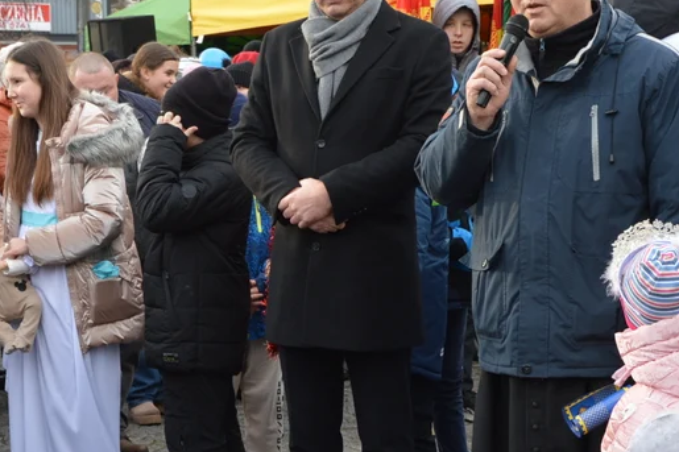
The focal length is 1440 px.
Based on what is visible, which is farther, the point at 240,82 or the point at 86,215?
the point at 240,82

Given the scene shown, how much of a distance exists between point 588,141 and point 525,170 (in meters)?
0.19

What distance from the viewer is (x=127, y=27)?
12.7 metres

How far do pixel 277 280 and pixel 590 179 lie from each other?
1.19 metres

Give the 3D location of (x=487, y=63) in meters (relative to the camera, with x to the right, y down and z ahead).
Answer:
(0.37, -0.41, 3.71)

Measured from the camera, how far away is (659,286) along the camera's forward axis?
3.10m

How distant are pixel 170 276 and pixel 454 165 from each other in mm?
1627

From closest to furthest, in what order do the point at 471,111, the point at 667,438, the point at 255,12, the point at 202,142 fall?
1. the point at 667,438
2. the point at 471,111
3. the point at 202,142
4. the point at 255,12

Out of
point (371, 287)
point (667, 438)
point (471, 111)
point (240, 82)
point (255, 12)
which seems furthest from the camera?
point (255, 12)

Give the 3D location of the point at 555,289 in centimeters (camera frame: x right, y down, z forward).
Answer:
(56, 17, 380)

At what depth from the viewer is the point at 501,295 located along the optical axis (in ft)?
12.8

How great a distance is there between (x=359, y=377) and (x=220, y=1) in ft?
32.6

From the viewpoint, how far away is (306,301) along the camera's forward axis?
445cm

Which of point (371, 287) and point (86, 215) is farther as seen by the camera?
point (86, 215)

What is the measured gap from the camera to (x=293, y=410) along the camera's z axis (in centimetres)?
460

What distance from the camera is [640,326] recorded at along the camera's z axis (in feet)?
10.4

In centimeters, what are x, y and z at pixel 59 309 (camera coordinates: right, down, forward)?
(-107, 32, 547)

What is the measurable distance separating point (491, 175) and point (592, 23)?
487 millimetres

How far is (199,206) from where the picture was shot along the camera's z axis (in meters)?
5.05

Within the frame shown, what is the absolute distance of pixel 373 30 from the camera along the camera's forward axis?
453 centimetres

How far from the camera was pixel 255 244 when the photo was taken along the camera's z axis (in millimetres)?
5743

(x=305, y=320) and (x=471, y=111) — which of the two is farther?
(x=305, y=320)

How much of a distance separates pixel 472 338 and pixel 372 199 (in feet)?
13.3
